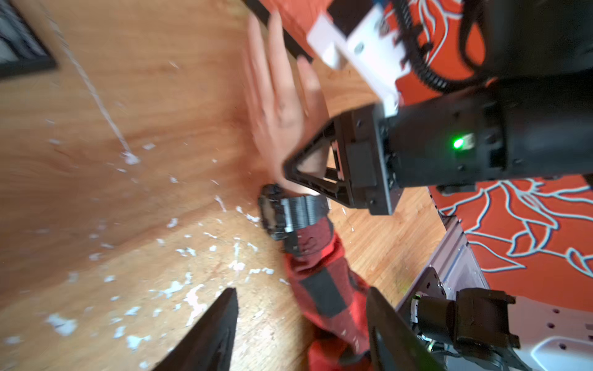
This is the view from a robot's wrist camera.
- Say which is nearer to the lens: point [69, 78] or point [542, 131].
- Point [542, 131].
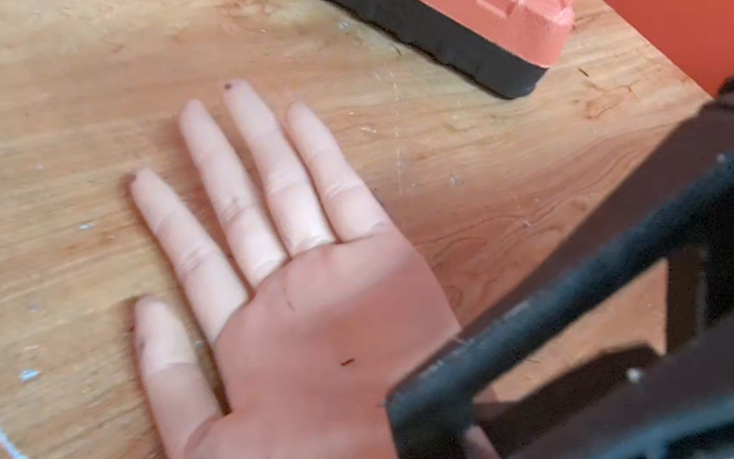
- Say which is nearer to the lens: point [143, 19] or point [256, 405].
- Point [256, 405].
